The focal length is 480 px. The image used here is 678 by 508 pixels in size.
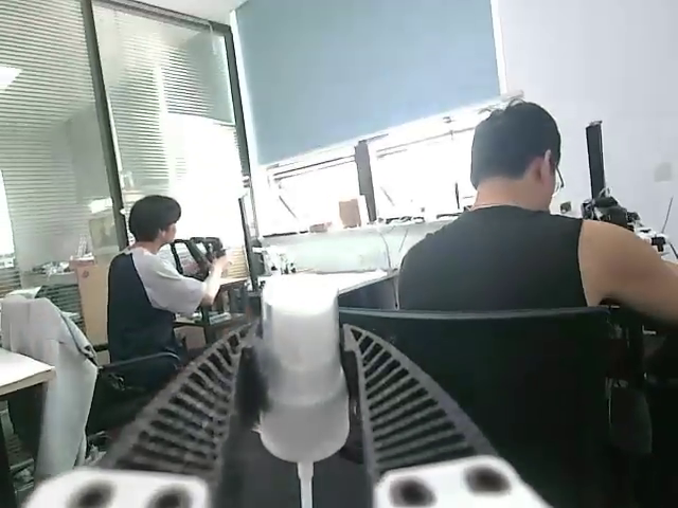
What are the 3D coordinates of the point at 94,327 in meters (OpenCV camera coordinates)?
(-1.255, 0.414, 2.549)

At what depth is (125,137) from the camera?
10.480 feet

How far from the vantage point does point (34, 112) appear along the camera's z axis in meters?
2.804

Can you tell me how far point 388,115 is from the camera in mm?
2845

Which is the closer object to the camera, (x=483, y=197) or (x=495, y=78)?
(x=483, y=197)

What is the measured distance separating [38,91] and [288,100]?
150.2 cm

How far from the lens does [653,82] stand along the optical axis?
2.039 metres

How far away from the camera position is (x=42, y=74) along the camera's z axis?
2.844 m

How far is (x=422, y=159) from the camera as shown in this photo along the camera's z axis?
9.261ft

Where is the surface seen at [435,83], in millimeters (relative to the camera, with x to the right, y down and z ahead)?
(563, -908, 2635)

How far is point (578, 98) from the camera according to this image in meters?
2.221

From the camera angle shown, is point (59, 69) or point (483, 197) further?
point (59, 69)

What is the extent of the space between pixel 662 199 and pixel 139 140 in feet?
9.879

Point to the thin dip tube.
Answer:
[304,490]

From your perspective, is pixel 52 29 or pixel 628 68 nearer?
pixel 628 68

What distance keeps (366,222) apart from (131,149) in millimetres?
1634

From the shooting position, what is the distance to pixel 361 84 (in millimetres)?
2924

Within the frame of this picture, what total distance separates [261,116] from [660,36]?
7.905ft
